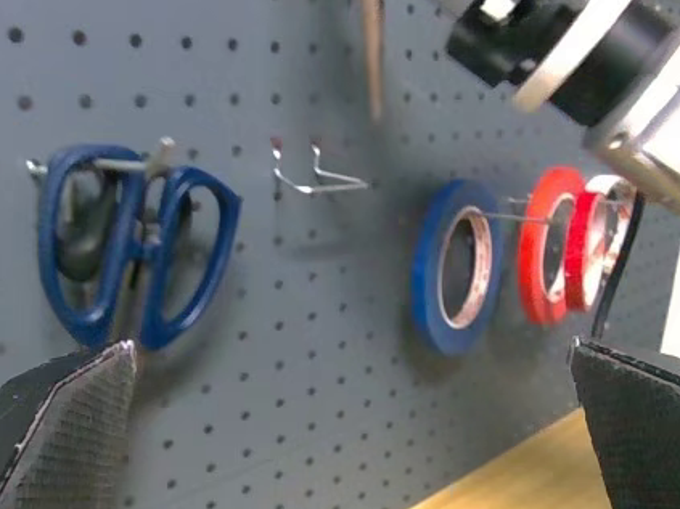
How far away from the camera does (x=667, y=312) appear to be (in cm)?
77.2

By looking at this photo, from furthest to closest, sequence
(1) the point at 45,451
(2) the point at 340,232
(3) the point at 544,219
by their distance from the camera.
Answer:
(3) the point at 544,219
(2) the point at 340,232
(1) the point at 45,451

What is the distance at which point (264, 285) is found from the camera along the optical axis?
33.1 centimetres

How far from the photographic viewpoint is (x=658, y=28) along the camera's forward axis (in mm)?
252

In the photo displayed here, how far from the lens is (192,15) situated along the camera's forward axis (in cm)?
27.9

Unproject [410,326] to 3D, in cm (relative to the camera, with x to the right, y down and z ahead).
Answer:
(4.6, 4.9, 42.4)

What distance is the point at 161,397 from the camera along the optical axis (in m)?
0.303

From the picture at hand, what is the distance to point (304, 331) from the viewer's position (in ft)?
1.178

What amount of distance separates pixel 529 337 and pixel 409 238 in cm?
19.5

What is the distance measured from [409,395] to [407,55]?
0.223 meters

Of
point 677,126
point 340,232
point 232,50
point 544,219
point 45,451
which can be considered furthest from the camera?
point 544,219

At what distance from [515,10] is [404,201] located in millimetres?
156

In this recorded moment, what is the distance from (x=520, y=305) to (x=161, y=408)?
12.48 inches

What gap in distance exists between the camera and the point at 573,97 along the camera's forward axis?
26.5 cm

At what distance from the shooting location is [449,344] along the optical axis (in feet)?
1.366

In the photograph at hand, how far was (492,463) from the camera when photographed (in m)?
0.535

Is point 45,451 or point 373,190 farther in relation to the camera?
point 373,190

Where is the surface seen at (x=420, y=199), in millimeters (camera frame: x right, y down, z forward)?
(49, -33, 401)

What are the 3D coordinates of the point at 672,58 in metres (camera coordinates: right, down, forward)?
(0.119, -0.070, 0.241)

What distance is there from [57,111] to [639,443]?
23.7cm

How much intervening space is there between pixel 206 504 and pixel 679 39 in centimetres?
30.9

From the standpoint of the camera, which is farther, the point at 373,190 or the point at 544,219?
the point at 544,219

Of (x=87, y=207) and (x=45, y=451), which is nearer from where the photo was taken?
(x=45, y=451)
